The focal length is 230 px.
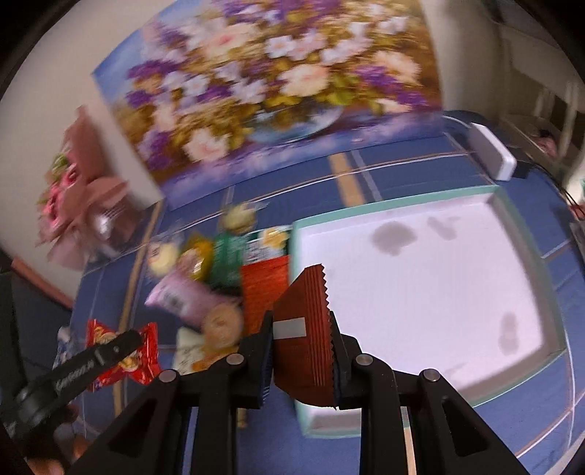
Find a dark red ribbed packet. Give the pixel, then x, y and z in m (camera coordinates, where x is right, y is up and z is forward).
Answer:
[304, 329], at (0.003, -0.029, 0.087)

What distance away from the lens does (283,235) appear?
268 millimetres

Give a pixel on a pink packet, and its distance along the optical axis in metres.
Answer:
(183, 296), 0.233 metres

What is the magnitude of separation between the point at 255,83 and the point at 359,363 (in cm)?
37.8

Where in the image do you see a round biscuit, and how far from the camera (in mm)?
[223, 323], 217 mm

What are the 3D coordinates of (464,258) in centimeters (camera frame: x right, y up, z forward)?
(19.0, -0.2, 20.2)

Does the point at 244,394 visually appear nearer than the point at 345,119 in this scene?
Yes

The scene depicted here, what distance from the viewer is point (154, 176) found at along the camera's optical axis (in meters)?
0.377

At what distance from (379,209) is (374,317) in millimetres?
126

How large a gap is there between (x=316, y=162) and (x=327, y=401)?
36.8 cm

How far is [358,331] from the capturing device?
20.5cm

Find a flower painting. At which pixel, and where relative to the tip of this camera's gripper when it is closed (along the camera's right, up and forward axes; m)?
(267, 88), offset (-0.046, 0.302, 0.148)

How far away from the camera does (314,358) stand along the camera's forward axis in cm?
7.9

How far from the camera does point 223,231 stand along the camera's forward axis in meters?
0.345

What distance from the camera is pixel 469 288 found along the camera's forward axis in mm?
185

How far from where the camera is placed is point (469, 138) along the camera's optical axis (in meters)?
0.279

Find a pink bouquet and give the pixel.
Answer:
(77, 205)

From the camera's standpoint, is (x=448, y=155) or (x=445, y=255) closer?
(x=445, y=255)

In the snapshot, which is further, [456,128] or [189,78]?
[456,128]

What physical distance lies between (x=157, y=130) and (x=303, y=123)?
270 millimetres

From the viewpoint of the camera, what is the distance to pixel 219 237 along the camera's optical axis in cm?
28.1

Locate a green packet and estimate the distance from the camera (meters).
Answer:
[229,259], 0.268 meters

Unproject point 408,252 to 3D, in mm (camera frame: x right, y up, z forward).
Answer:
(126, 5, 230)
